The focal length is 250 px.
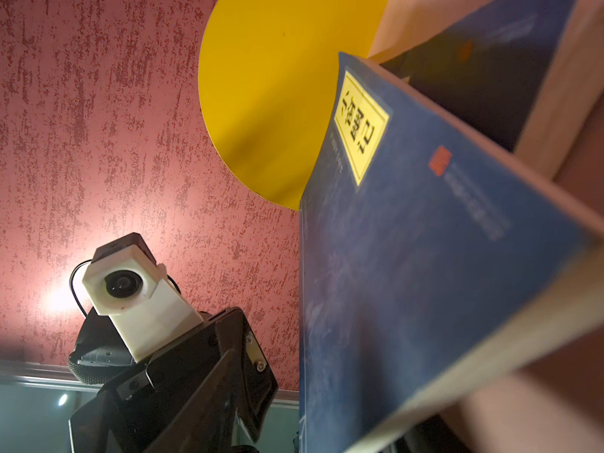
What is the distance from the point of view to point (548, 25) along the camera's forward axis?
0.208 ft

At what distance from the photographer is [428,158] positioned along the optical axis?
65mm

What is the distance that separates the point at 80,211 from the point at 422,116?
665mm

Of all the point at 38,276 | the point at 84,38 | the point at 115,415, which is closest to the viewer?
the point at 115,415

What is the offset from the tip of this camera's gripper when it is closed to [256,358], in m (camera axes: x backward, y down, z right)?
(-0.097, 0.043, -0.033)

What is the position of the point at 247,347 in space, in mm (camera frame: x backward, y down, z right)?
(-186, 82, -39)

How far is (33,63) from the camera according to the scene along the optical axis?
0.43 m

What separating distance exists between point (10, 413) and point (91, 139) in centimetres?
71.7

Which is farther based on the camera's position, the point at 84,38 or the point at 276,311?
the point at 276,311

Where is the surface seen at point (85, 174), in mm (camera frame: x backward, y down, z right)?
(-501, -96, -426)

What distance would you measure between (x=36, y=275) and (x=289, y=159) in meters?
0.66

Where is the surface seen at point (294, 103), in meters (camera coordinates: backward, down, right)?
(-0.228, -0.104, -0.007)

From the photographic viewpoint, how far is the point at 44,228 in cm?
52.5

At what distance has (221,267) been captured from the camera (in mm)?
623

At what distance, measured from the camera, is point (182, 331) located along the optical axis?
19.6cm

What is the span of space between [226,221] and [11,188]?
1.312ft

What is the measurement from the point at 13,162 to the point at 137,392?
0.56 meters

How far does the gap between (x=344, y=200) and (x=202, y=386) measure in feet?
0.28

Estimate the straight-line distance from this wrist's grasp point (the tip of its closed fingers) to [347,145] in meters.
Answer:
0.10

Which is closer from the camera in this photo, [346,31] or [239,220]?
[346,31]

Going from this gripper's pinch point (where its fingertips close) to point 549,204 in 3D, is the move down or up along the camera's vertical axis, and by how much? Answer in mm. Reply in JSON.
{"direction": "up", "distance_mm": 51}

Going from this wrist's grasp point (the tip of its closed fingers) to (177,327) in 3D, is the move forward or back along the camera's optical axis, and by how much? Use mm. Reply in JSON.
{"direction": "forward", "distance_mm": 98}

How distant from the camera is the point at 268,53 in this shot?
0.689 feet

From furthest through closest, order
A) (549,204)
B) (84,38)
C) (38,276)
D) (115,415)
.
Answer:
(38,276) > (84,38) > (115,415) > (549,204)

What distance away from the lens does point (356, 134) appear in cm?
12.8

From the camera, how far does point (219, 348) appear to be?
0.19m

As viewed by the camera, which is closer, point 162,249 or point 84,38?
point 84,38
